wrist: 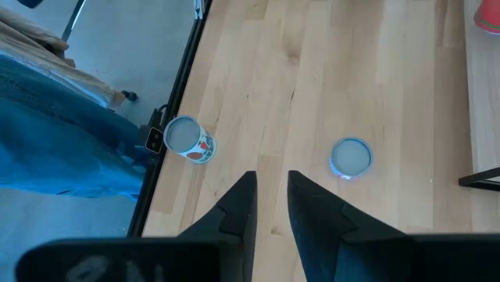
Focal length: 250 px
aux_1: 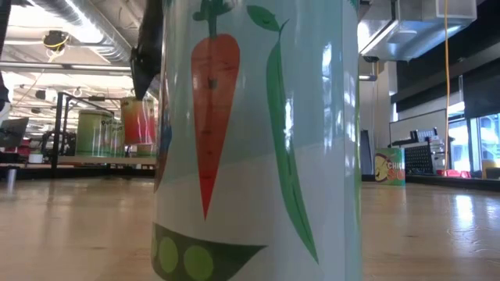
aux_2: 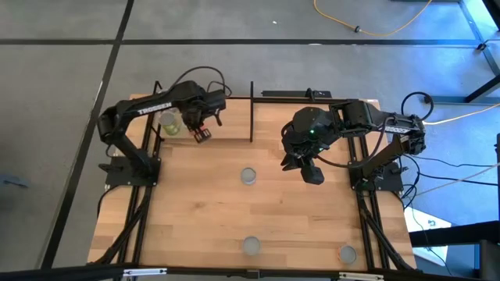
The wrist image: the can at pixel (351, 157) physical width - 7 centimeters.
